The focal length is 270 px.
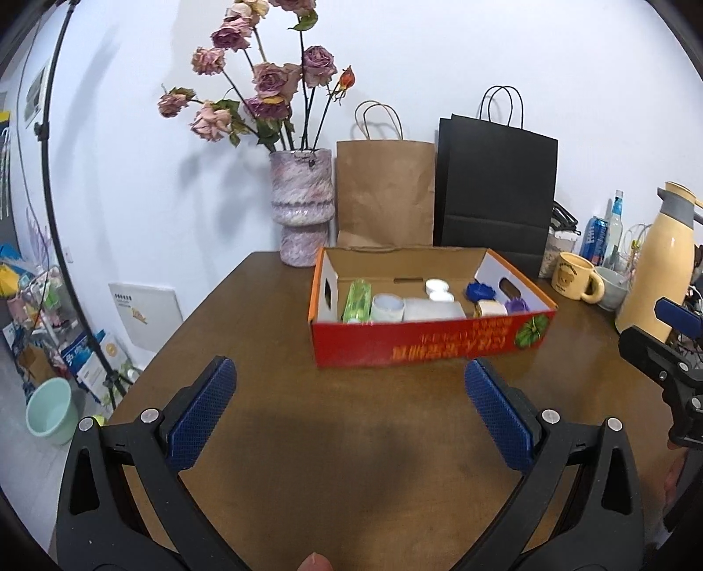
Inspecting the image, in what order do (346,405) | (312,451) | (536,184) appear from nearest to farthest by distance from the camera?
1. (312,451)
2. (346,405)
3. (536,184)

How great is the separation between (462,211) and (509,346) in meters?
0.273

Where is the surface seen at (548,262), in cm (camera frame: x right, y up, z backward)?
(45.7, 3.7, -49.8)

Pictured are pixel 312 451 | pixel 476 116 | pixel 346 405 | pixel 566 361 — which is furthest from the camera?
pixel 476 116

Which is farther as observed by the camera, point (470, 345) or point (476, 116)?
point (476, 116)

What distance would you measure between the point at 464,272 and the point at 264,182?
48.2 cm

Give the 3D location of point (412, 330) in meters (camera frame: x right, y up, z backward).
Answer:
(0.066, -0.054, -0.275)

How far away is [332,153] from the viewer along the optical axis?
542 millimetres

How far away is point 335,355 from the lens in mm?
290

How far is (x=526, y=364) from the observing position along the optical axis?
0.289 metres

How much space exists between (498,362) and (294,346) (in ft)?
0.872

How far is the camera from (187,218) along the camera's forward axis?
2.098 ft

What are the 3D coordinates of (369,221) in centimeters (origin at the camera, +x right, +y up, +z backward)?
(4.0, 11.8, -54.2)

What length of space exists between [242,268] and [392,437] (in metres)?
0.462

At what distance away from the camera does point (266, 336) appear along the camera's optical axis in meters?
0.353

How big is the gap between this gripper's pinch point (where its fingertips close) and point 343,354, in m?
0.167

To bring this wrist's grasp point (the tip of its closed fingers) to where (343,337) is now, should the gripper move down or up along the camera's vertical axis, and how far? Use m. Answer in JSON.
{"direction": "down", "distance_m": 0.026}

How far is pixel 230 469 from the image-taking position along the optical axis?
17.7 cm

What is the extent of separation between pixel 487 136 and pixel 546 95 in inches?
11.13

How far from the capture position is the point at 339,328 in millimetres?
270

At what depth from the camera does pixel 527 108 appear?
1.427ft

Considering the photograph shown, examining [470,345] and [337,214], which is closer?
[470,345]

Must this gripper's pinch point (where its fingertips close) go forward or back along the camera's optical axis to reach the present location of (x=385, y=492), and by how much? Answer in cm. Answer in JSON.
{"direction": "forward", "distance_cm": 3.7}

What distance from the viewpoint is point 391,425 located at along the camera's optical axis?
230 millimetres

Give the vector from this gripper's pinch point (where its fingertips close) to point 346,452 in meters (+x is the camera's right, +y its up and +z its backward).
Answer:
(-0.002, -0.119, -0.074)

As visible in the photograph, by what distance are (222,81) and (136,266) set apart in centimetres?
66.8

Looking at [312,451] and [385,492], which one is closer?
[385,492]
